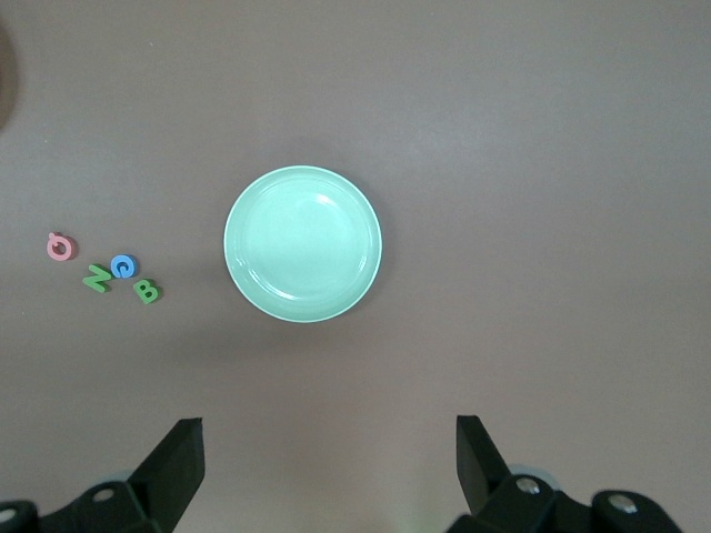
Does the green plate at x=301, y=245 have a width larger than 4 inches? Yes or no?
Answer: yes
